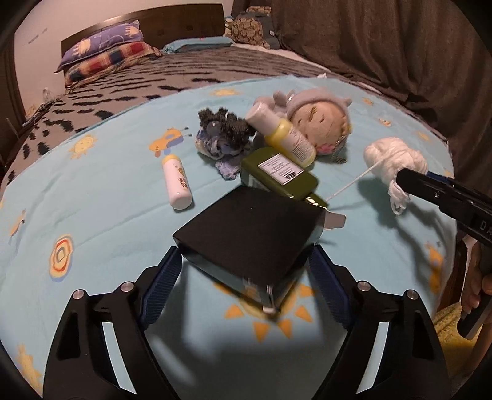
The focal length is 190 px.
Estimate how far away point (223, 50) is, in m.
0.98
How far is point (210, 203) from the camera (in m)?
0.16
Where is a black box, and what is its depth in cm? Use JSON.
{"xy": [249, 233], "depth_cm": 10.7}
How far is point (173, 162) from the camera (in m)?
0.17
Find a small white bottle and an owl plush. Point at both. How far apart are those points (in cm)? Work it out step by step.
Small white bottle: at (176, 182), depth: about 15.4 cm
Owl plush: at (320, 123), depth: about 17.0 cm
Offset in the image plane: about 14.7 cm
Depth offset = 17.0 - 15.4 = 1.6 cm
Distance = sqrt(offset in the image plane^2 + depth offset^2) = sqrt(14.7^2 + 1.6^2) = 14.8 cm
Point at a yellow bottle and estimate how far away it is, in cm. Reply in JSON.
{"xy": [282, 135], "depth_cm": 16.4}
